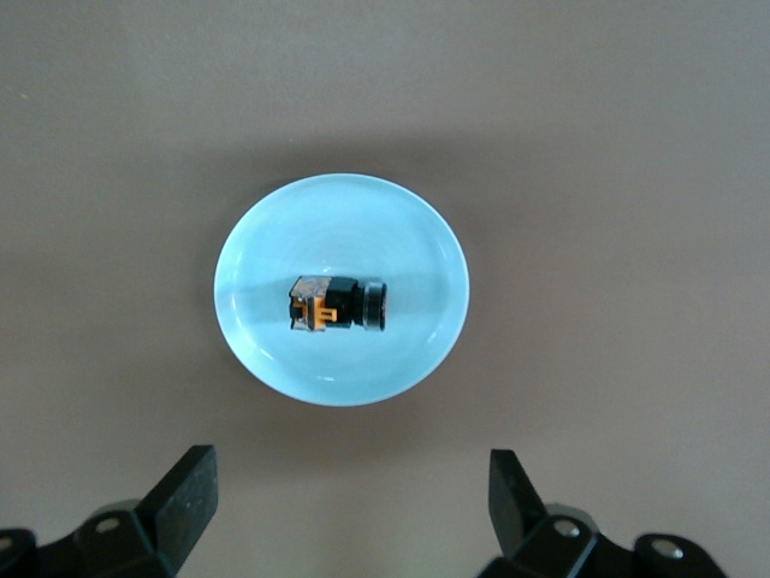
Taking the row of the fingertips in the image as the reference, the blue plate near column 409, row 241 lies above it.
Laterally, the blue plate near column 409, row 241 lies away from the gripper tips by 3cm to the right.
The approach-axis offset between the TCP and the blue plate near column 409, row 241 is 19cm.
